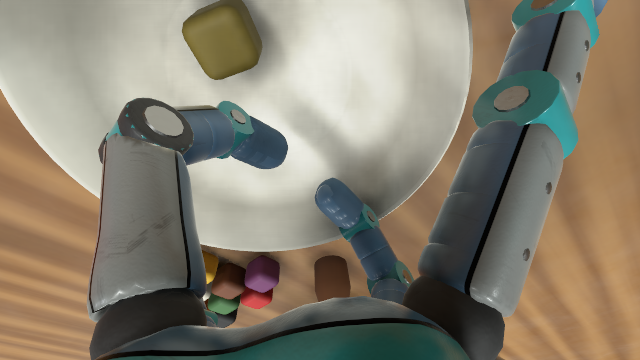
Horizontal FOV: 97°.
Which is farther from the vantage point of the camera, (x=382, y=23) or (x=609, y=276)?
(x=609, y=276)

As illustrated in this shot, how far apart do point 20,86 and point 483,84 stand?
18.4 cm

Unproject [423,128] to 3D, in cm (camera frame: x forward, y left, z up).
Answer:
(11.7, -4.3, 2.1)

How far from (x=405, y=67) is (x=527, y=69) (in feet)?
0.21

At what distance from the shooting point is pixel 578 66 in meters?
0.06

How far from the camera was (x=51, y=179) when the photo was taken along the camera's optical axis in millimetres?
167

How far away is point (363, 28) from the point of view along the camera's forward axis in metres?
0.11

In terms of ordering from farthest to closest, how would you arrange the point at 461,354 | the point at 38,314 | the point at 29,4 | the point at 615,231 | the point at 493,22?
the point at 38,314
the point at 615,231
the point at 493,22
the point at 29,4
the point at 461,354

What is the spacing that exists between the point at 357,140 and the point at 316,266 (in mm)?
131

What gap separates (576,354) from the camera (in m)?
0.46

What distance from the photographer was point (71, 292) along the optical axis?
0.25m

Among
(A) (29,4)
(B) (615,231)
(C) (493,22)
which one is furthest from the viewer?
(B) (615,231)

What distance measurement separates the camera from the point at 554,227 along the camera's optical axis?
0.23m

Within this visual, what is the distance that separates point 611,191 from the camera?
0.657ft

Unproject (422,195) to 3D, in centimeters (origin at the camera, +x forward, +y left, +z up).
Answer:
(19.3, -7.0, -1.1)

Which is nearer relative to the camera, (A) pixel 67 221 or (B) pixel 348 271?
(A) pixel 67 221

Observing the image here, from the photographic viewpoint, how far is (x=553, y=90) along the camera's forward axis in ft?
0.16

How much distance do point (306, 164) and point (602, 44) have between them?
151 millimetres

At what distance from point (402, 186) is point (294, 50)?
0.247ft

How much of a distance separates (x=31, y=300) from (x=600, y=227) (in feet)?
1.62

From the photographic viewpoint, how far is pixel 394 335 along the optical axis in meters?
0.03

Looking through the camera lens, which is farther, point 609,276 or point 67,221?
point 609,276

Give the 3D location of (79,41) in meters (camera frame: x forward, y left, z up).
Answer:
(0.099, 0.084, 0.048)
